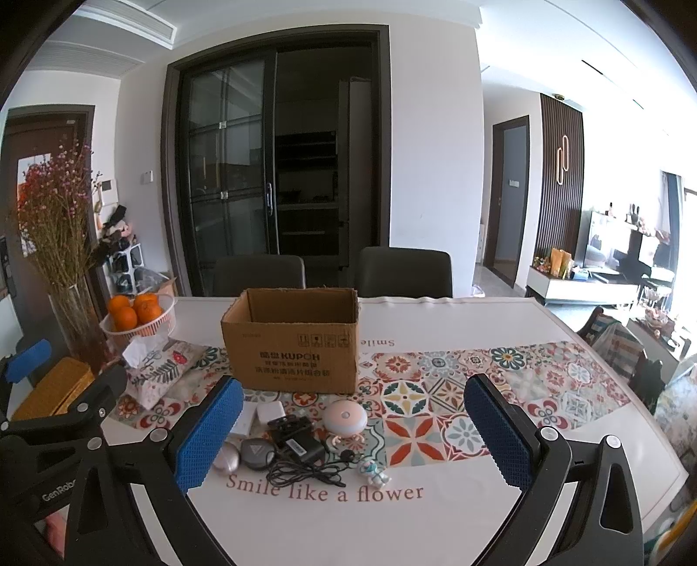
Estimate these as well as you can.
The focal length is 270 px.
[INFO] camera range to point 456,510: 25 centimeters
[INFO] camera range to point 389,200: 149 centimeters
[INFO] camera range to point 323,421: 39 centimeters
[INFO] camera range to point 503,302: 82 centimeters
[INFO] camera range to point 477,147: 133 centimeters
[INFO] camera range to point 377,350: 59 centimeters
